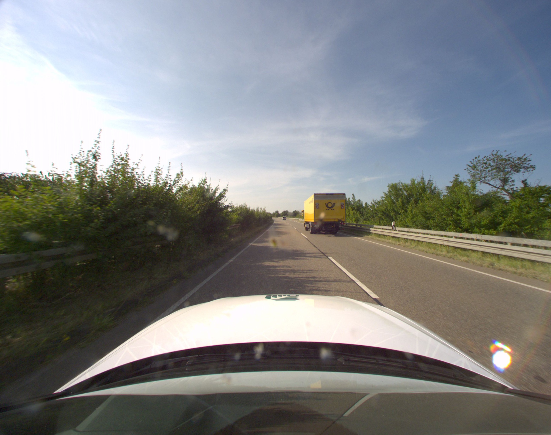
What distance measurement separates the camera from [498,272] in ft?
18.4

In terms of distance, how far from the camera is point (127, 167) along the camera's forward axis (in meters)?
5.12

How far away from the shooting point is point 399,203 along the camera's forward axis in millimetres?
18412

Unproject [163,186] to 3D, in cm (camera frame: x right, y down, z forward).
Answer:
(-299, -75, 530)

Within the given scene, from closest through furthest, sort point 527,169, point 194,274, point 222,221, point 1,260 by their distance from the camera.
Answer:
point 1,260
point 194,274
point 222,221
point 527,169

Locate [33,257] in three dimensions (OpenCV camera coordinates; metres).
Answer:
(-3.63, 0.61, 3.05)

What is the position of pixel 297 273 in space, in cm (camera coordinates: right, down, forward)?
(49, 153, 554)

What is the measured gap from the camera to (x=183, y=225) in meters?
5.88

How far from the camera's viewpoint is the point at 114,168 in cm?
479

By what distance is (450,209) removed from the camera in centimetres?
1284

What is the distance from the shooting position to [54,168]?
4.45 m

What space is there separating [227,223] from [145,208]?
513cm

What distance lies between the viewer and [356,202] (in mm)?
34945

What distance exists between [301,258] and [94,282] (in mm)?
5774

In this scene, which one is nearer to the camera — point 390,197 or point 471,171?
point 390,197

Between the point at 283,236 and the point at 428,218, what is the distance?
10.3 meters

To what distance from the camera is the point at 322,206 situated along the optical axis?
15.4m

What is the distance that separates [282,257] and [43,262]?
620 centimetres

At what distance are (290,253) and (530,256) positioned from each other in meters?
7.11

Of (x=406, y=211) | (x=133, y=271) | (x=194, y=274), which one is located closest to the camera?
(x=133, y=271)

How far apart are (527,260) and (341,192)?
10.5m

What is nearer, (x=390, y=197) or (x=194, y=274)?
(x=194, y=274)

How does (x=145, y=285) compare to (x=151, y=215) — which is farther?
(x=151, y=215)
